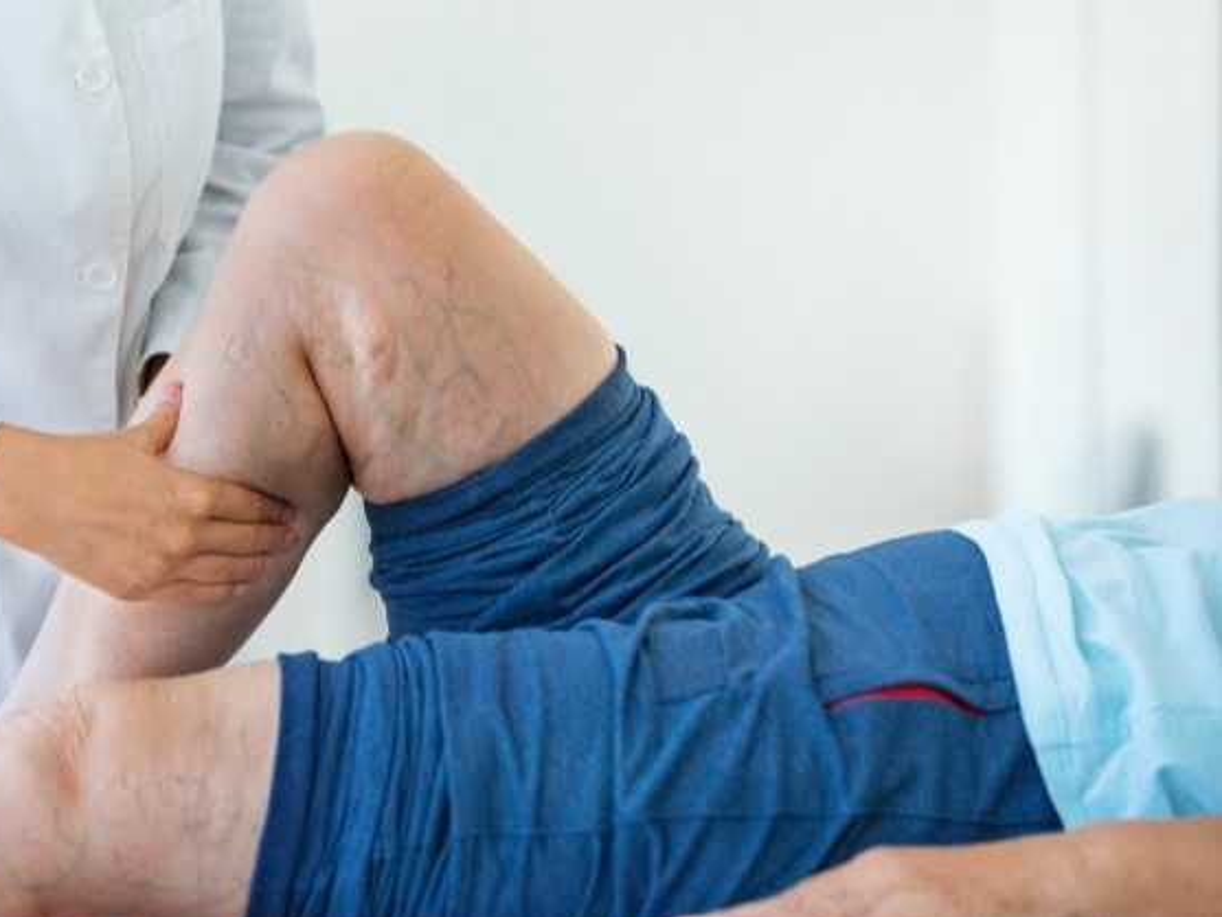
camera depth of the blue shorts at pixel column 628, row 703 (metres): 1.47
